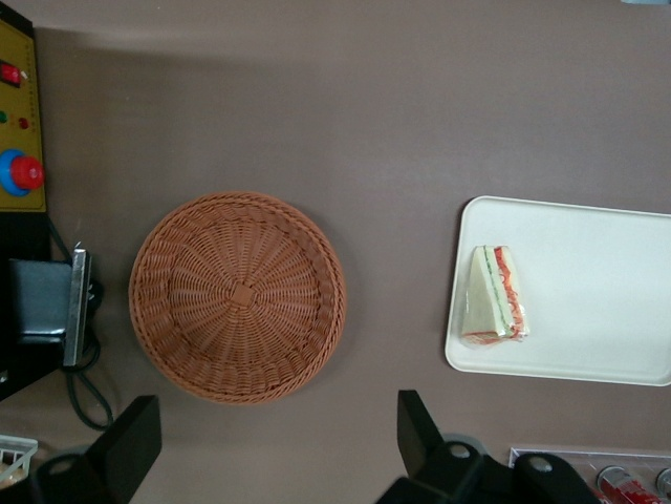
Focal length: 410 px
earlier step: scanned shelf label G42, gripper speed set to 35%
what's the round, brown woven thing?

it's a shallow wicker basket.

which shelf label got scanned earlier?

the shelf label scanned was G42.

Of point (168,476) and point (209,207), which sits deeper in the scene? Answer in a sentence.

Checking point (168,476) against point (209,207), the farther from the camera turns out to be point (168,476).

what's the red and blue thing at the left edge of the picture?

it's a push button on a yellow control panel.

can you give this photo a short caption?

wicker basket and sandwich on a table

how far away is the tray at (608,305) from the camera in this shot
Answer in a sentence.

From the lens, the tray at (608,305) is about 0.623 m away.

